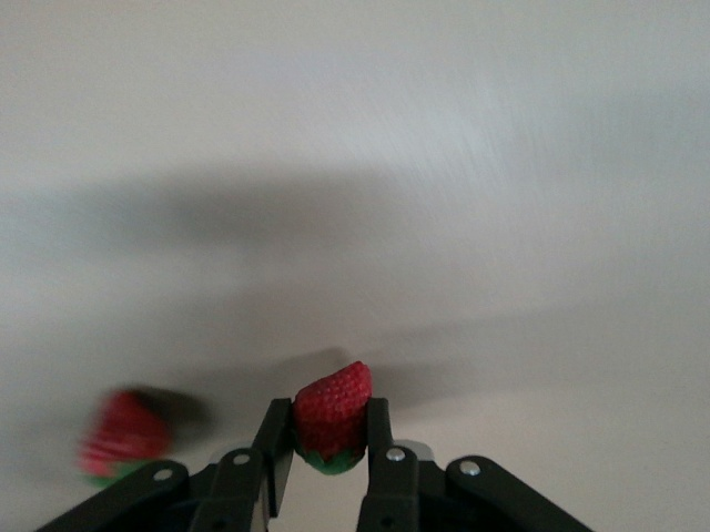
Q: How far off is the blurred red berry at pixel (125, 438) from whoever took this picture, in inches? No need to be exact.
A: 7 inches
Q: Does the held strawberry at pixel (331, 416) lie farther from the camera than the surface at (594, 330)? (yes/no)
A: No
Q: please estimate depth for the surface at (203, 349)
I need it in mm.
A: 189 millimetres
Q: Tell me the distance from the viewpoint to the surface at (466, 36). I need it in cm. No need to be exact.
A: 17 centimetres
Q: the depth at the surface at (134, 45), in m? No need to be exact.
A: 0.16 metres
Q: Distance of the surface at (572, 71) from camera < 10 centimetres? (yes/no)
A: No
